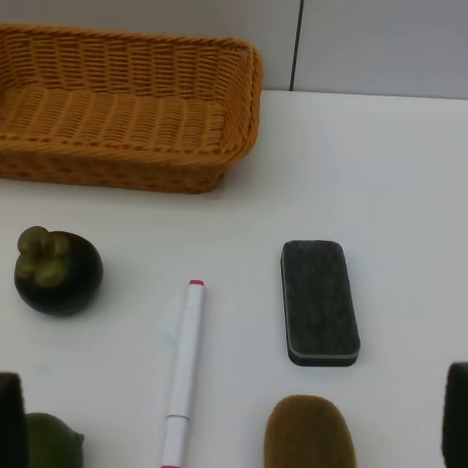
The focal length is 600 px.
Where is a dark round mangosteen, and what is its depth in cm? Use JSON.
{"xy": [57, 272], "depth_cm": 41.8}
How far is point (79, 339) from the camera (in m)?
0.44
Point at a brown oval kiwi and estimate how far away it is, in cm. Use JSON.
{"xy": [308, 442], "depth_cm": 34.8}
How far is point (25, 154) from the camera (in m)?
0.50
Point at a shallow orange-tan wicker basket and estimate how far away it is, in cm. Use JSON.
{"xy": [86, 171], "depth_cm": 52.6}
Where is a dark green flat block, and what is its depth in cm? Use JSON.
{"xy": [318, 302], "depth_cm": 44.8}
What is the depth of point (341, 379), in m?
0.42
